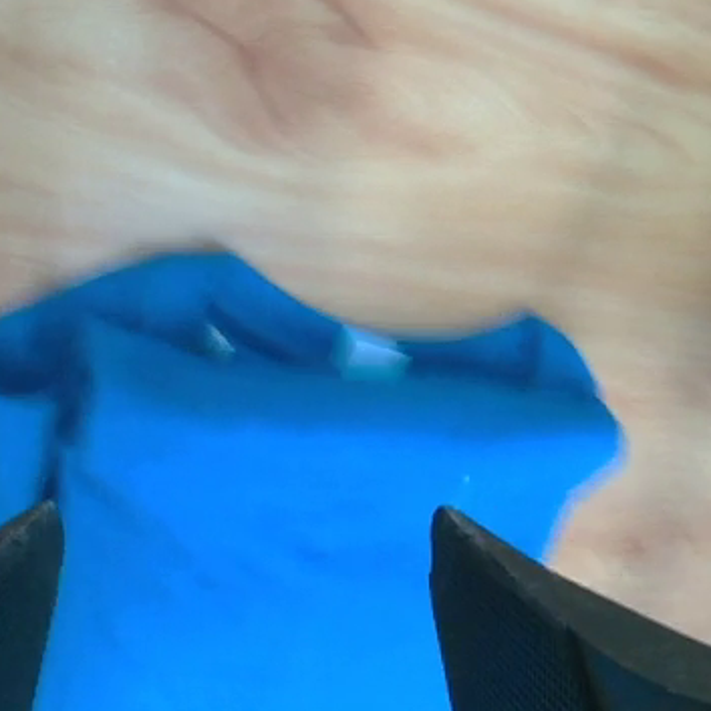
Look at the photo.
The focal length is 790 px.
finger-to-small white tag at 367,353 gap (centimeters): 16
